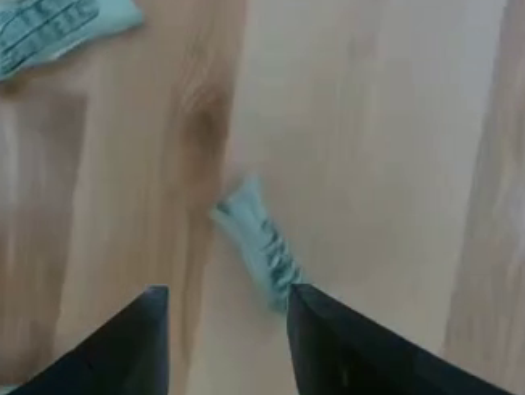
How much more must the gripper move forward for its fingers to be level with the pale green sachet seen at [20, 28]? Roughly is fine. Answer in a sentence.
To be level with the pale green sachet seen at [20, 28], the gripper must still advance 6cm.

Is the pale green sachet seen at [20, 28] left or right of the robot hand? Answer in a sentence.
The pale green sachet seen at [20, 28] lies to the gripper's left.

